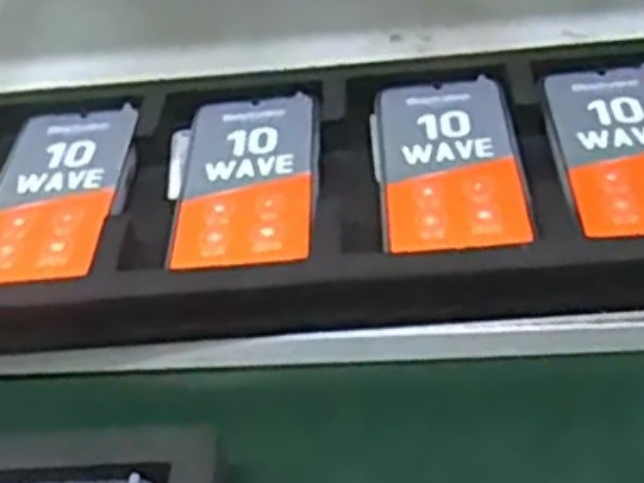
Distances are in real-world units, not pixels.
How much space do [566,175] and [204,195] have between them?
0.201m

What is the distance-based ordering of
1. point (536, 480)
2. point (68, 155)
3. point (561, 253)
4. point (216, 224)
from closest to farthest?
point (536, 480)
point (561, 253)
point (216, 224)
point (68, 155)

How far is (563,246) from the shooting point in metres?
0.511

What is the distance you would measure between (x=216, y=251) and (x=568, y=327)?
0.185m

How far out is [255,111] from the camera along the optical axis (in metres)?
0.651

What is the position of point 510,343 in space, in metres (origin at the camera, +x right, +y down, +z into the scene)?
(0.093, 0.050, 0.509)

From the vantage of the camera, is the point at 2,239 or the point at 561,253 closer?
the point at 561,253

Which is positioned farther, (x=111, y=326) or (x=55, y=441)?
(x=111, y=326)

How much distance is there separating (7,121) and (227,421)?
280mm

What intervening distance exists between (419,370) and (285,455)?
7.8cm

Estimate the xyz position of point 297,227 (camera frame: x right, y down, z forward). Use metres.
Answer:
(-0.013, -0.007, 0.555)

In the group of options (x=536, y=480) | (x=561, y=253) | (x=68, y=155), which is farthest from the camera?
(x=68, y=155)

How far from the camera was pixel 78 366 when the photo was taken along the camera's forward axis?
1.780ft

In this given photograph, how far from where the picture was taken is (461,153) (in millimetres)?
593

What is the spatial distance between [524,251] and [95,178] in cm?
25.9

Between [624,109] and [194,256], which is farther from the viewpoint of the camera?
[624,109]

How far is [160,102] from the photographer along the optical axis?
662 millimetres

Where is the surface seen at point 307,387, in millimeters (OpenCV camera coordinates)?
(-7, 71, 511)

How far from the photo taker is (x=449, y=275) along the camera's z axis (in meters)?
0.509

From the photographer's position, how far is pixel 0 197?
0.617 metres

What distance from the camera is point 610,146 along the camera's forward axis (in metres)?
0.579

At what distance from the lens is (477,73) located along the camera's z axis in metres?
0.652

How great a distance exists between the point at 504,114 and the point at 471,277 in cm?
14.5
